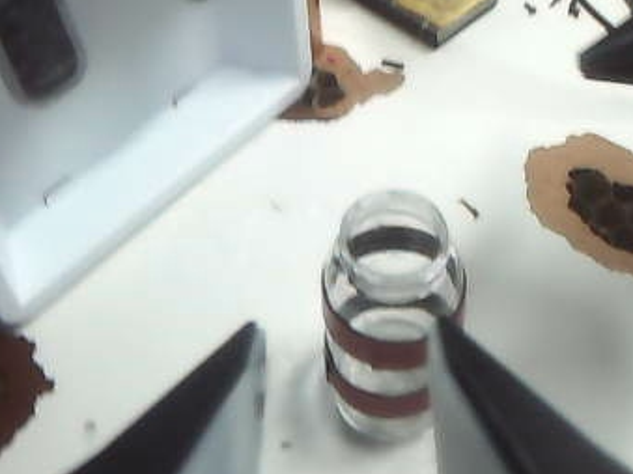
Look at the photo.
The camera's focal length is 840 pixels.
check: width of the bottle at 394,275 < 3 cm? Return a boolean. false
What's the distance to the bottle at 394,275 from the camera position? 32.4 cm
